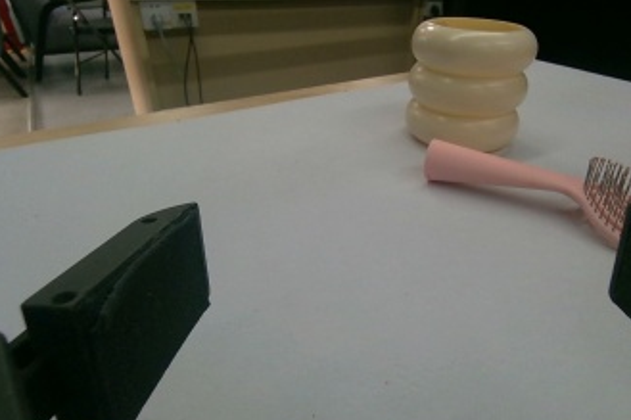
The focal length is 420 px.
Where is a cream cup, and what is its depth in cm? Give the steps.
Position in the image: (472, 83)
Edges: (410, 73), (525, 91)
Apparent span = sqrt((525 - 410)^2 + (91 - 73)^2) = 116 px
True span: about 9.7 cm
Depth = focal length * true span / apparent span = 420 * 9.7 / 116 = 35.1 cm
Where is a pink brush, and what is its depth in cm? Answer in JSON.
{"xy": [570, 186], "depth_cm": 27.3}
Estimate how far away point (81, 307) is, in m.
0.056
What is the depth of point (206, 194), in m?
0.290
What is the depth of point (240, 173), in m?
0.318
